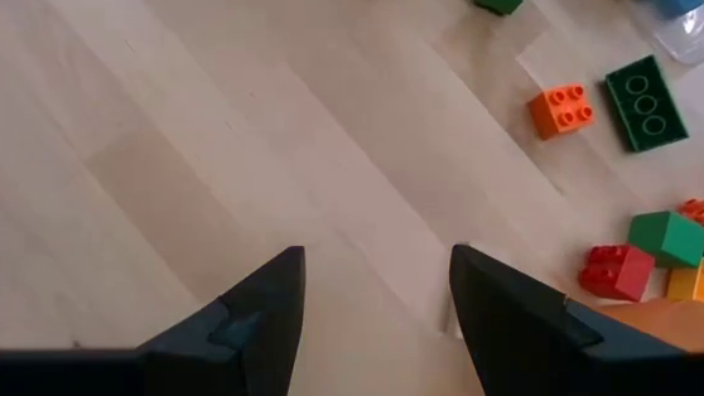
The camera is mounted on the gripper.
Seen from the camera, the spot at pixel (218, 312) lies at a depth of 6.8 cm.
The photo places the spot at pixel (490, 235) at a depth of 28.5 cm.
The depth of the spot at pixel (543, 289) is 7.5 cm.
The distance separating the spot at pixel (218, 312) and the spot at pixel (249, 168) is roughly 20.6 cm.
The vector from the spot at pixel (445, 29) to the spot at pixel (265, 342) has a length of 29.4 cm.
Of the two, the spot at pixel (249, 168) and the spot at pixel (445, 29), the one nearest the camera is the spot at pixel (249, 168).
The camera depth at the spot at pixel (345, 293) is 26.2 cm.
